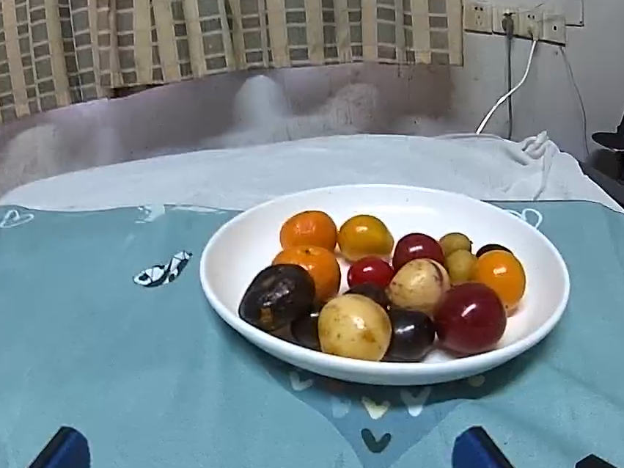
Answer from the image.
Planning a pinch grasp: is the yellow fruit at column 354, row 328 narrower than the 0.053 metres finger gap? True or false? true
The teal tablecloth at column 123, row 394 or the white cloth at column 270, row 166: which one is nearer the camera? It's the teal tablecloth.
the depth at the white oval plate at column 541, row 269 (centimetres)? About 27.9 centimetres from the camera.
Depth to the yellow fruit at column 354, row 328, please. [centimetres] Roughly 21.3 centimetres.
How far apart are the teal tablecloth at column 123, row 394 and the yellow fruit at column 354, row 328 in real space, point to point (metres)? 0.135 metres
